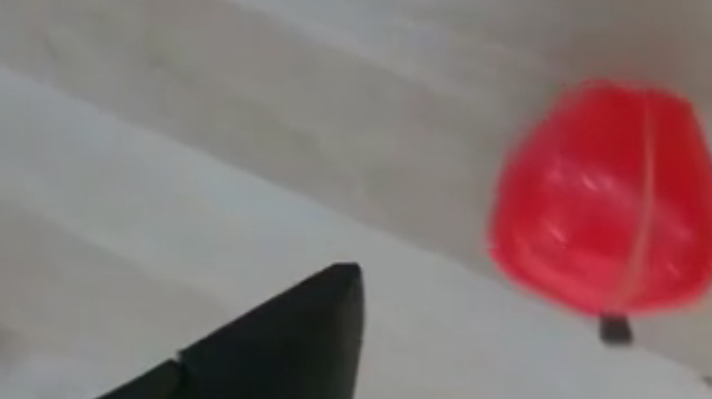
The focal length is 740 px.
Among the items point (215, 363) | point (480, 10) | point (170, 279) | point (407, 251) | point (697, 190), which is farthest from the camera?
point (170, 279)

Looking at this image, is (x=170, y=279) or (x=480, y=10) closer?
(x=480, y=10)

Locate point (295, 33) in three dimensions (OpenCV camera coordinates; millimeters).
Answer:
(-16, -47, 215)

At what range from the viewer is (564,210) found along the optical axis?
16.1 centimetres

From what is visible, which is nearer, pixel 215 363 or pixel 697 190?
pixel 215 363

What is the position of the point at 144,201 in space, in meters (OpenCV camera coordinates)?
(-0.065, 0.000, 0.251)

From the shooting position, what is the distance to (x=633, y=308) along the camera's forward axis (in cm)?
16.4

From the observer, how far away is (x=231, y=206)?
0.795 feet

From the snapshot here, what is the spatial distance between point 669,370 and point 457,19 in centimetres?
12.4

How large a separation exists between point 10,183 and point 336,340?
0.655 feet

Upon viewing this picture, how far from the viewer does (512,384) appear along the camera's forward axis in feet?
0.769

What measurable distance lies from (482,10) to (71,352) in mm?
188

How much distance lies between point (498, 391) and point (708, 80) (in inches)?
4.65

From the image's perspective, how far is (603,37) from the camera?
0.188 metres

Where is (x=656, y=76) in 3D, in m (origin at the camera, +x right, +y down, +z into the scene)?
(0.081, -0.033, 0.187)

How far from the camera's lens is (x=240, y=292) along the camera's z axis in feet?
0.830

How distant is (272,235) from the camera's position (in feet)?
0.792

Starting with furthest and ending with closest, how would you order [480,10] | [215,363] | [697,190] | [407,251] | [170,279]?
[170,279]
[407,251]
[480,10]
[697,190]
[215,363]

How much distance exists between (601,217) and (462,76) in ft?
0.213

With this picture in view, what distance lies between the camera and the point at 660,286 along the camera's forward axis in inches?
6.24

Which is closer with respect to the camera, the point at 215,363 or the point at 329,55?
the point at 215,363

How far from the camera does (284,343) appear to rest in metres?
0.082

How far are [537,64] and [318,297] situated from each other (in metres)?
0.124
